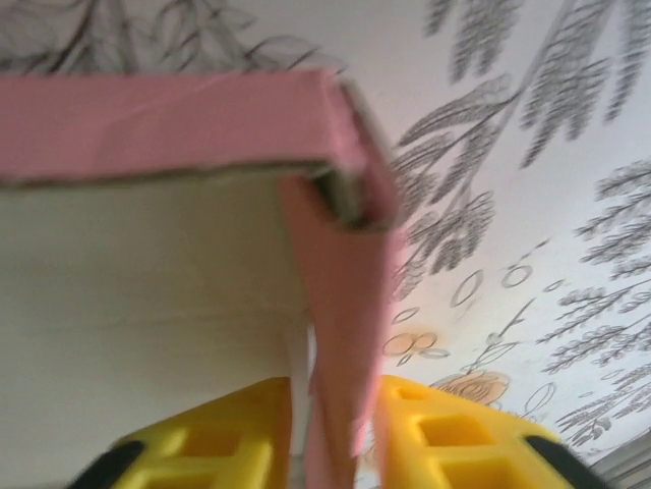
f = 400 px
Input: Does the spot at (272, 431) fall at a range of less than 0.036 m from the camera?
Output: Nope
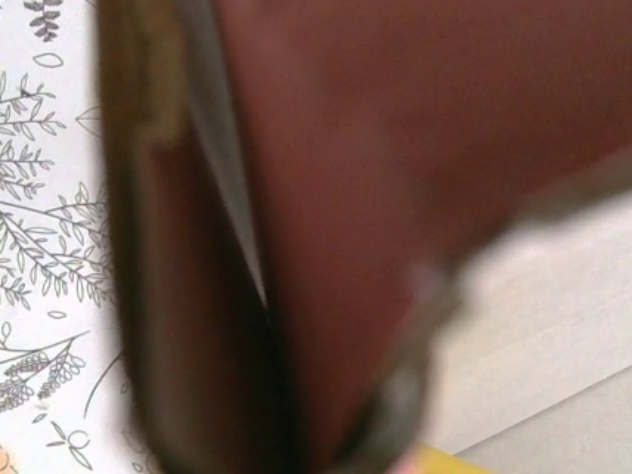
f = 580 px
Input: Does the spot at (3, 362) fall at a range of less than 0.1 m from the camera?
Output: Nope
